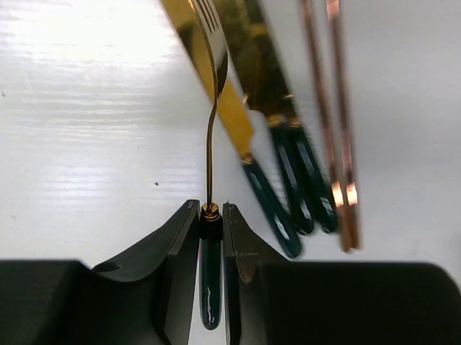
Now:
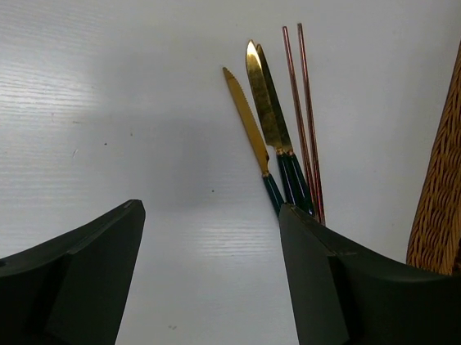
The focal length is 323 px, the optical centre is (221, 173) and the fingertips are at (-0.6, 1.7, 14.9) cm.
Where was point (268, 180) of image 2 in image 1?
[251, 171]
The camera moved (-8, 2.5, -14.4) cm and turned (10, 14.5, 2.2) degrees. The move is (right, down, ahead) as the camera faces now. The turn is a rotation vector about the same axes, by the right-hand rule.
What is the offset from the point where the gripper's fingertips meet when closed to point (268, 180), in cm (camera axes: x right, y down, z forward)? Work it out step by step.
In image 1: (251, 171)
Lens distortion: small
With the camera's turn undone = (251, 171) rotated by (-10, -14.5, -2.2) degrees = (169, 229)
Parallax in x = 169 − 268 = -99 px
Pixels from centre = 169 − 221 = -52 px
Depth = (focal length × move right − pixels from centre × move ahead) ÷ parallax = (323 × (-8) − (-52) × (-14.4)) ÷ (-99) = (-2584 − 748.8) ÷ (-99) = -3332.8 ÷ (-99) = 33.7 cm
Right of the camera = (x − centre x) × depth ÷ focal length = (268 − 221) × 33.7 ÷ 323 = 4.9 cm
Down from the camera = (y − centre y) × depth ÷ focal length = (180 − 173) × 33.7 ÷ 323 = 0.7 cm
Offset = (right, down, depth) − fingertips = (4.9, 0.7, 33.7) − (-0.6, 1.7, 14.9) = (5.5, -1.0, 18.8) cm
Between the fingers? no
